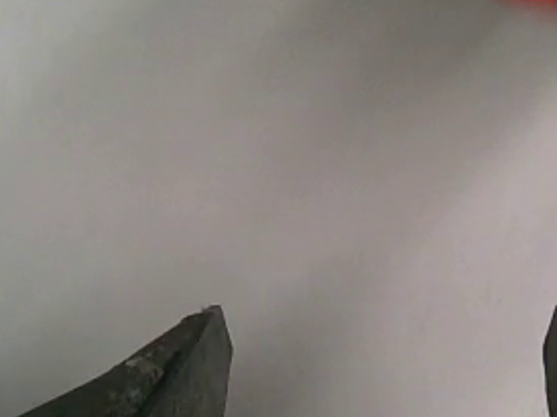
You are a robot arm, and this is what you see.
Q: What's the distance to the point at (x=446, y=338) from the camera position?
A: roughly 23.8 centimetres
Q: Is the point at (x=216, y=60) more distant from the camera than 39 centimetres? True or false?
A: false
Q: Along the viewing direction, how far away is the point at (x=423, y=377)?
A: roughly 23.5 centimetres
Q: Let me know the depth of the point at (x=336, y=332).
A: roughly 24.6 centimetres
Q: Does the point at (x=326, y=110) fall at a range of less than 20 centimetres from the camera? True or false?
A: false
